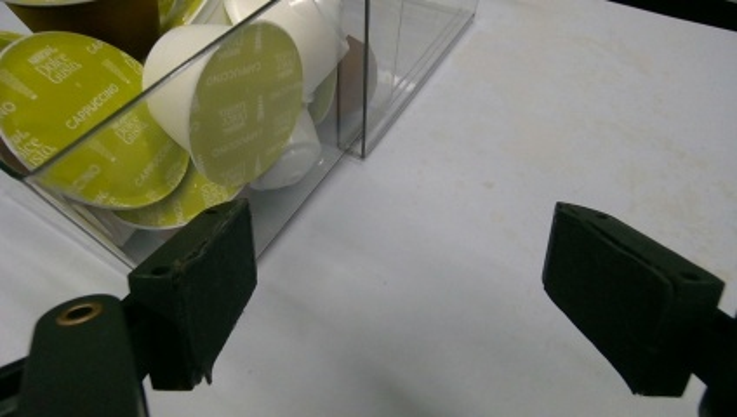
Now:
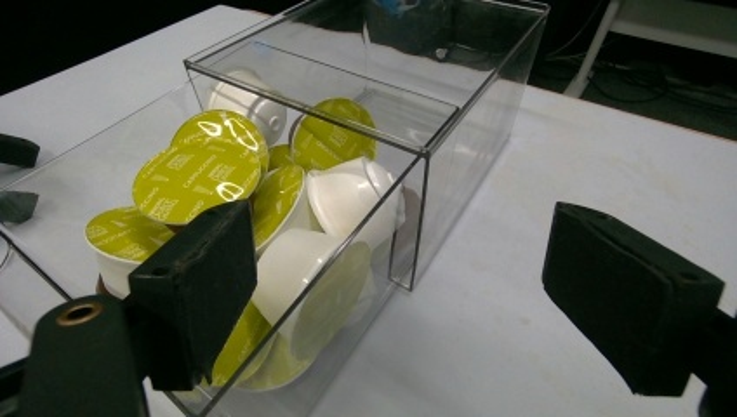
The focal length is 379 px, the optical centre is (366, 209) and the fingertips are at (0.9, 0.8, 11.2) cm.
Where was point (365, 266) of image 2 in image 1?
[298, 84]
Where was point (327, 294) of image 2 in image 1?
[239, 91]
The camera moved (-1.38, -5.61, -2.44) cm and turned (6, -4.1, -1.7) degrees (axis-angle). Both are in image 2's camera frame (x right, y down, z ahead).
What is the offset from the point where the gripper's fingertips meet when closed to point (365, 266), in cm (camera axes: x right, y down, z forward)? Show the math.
Same point in image 1: (298, 84)
Lens distortion: small
Without the rotation = (298, 84) rotated by (-6, 4.1, 1.7) degrees = (330, 126)
Disparity in y = 126 - 266 = -140 px
Pixels from centre = 126 - 209 = -83 px
Depth = (focal length * move down - pixels from centre * move ahead) / disparity = (379 * (-5.61) - (-83) * (-2.44)) / (-140) = (-2126.19 - 202.52) / (-140) = -2328.71 / (-140) = 16.6 cm
Right of the camera = (x - centre x) * depth / focal length = (365 - 366) * 16.6 / 379 = 0.0 cm
Down from the camera = (y - centre y) * depth / focal length = (266 - 209) * 16.6 / 379 = 2.5 cm
From the fingertips = (right, down, depth) - fingertips = (0.0, 2.5, 16.6) - (0.9, 0.8, 11.2) = (-0.9, 1.7, 5.4) cm
Would closing now pinch that exact spot? no
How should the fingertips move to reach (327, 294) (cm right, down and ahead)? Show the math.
Same point in image 1: (239, 91)
Lens distortion: small
Without the rotation = (239, 91) rotated by (-6, 4.1, 1.7) degrees = (274, 132)
Disparity in y = 132 - 294 = -162 px
Pixels from centre = 132 - 209 = -77 px
Depth = (focal length * move down - pixels from centre * move ahead) / disparity = (379 * (-5.61) - (-77) * (-2.44)) / (-162) = (-2126.19 - 187.88) / (-162) = -2314.07 / (-162) = 14.3 cm
Right of the camera = (x - centre x) * depth / focal length = (327 - 366) * 14.3 / 379 = -1.5 cm
Down from the camera = (y - centre y) * depth / focal length = (294 - 209) * 14.3 / 379 = 3.2 cm
From the fingertips = (right, down, depth) - fingertips = (-1.5, 3.2, 14.3) - (0.9, 0.8, 11.2) = (-2.4, 2.4, 3.1) cm
Would closing now pinch that exact spot? no
